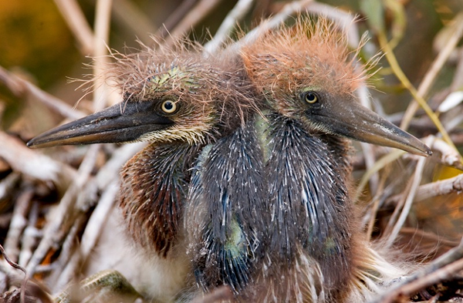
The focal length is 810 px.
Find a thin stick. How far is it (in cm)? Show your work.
Pixel: (64, 209)
Edges: (30, 272), (99, 144)
Span in the image = sqrt((99 - 30)^2 + (272 - 144)^2) = 145 px
Physical span: about 6.2 cm
Depth = focal length * physical span / span in the image = 810 * 6.2 / 145 = 34.6 cm
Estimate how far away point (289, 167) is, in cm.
27.9
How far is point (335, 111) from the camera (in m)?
0.294
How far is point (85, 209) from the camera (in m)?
0.365
